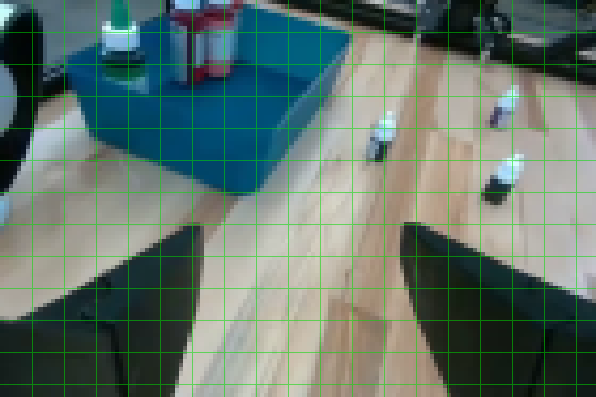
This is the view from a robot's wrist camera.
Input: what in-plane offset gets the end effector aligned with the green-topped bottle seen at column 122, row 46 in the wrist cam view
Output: 12.4 cm to the left and 3.8 cm up
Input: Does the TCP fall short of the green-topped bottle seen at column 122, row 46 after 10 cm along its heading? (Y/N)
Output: Y
